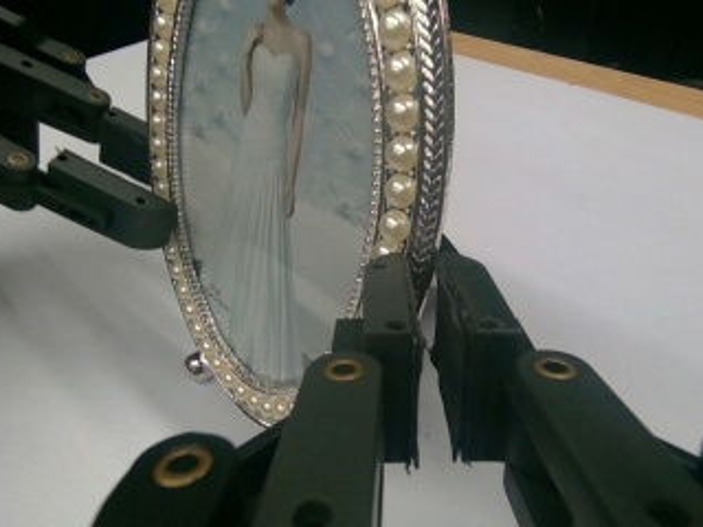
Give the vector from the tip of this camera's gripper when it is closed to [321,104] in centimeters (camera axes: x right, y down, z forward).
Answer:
(-2.3, -4.8, 1.3)

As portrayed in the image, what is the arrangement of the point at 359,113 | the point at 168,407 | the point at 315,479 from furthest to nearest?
the point at 168,407 > the point at 359,113 > the point at 315,479

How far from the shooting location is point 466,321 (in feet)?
0.257

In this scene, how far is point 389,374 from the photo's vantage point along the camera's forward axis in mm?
74

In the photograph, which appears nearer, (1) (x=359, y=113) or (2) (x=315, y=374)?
(2) (x=315, y=374)

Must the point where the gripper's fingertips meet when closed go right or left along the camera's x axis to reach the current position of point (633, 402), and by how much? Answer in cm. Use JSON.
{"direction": "right", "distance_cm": 9.3}

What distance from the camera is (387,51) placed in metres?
0.095

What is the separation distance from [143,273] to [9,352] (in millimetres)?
65

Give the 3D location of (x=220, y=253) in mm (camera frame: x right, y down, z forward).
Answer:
(-47, -4, 177)

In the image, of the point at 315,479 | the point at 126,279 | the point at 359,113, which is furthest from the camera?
the point at 126,279

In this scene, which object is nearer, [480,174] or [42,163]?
[480,174]

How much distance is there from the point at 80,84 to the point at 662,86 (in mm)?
428

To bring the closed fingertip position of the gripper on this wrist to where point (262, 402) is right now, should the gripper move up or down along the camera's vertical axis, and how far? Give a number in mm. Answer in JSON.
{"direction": "down", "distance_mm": 41}

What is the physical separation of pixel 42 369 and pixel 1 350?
27mm

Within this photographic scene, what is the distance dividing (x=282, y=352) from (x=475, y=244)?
0.129 meters

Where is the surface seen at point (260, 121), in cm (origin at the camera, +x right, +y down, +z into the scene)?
(-2.8, -4.5, 15.2)

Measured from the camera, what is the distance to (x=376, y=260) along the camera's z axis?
102 millimetres

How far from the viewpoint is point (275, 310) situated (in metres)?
0.162

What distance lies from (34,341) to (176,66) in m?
0.143

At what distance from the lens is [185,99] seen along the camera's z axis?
17.6cm

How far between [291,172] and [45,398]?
146 millimetres

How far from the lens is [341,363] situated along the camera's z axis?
70 mm

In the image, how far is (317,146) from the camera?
0.131 metres

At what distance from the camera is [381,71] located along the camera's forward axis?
0.097 meters

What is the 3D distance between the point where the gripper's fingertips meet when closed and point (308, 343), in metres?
0.049

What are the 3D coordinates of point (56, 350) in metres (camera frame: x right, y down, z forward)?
(-0.131, 0.039, 0.219)

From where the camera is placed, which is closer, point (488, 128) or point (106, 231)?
point (106, 231)
